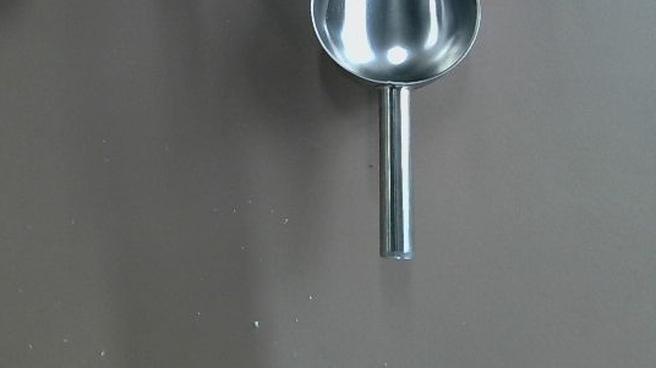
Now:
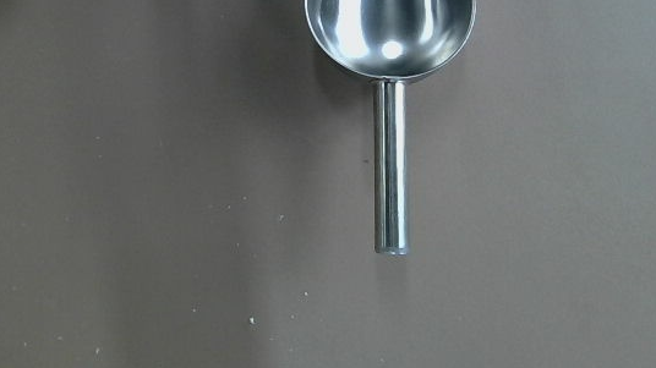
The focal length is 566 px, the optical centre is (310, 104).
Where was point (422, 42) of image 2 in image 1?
[427, 47]
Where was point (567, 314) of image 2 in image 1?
[570, 319]
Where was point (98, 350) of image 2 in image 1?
[103, 352]
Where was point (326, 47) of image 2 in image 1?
[331, 52]
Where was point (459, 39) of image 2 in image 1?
[464, 45]
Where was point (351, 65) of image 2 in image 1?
[356, 70]
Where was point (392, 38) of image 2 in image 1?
[397, 44]
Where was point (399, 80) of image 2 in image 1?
[404, 85]
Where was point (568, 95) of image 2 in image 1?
[572, 101]
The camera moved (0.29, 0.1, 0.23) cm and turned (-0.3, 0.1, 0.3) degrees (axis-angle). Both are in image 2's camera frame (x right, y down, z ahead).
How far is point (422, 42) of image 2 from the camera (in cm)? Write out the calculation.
In image 1: (427, 47)
Lens distortion: small
Without the rotation = (427, 47) rotated by (0.3, -0.1, -0.3) degrees = (426, 43)
Disparity in x = 426 - 422 = 4 px, too small to triangulate
Depth ≈ 33.2 cm
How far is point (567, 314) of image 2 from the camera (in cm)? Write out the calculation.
In image 1: (570, 319)
Lens distortion: small
Without the rotation = (570, 319) rotated by (0.3, -0.1, -0.3) degrees = (569, 314)
Disparity in x = 569 - 567 = 2 px, too small to triangulate
Depth ≈ 34.9 cm
